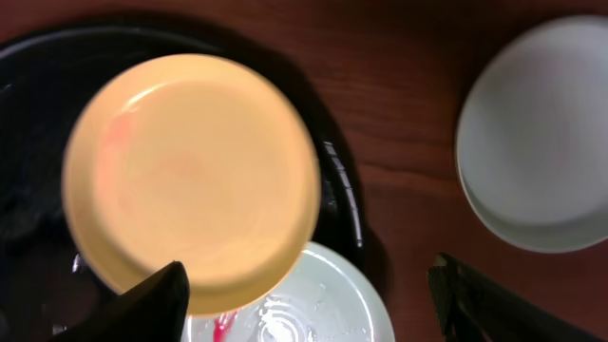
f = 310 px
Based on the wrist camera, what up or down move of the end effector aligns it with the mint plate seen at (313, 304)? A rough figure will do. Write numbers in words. One hundred forty-eight millimetres down.
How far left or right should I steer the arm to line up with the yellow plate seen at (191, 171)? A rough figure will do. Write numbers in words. Eighty-nine millimetres to the left.
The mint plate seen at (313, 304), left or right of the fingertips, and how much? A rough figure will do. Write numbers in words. Ten millimetres to the right.
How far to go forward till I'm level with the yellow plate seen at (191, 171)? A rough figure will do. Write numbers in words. One hundred fifty-one millimetres.
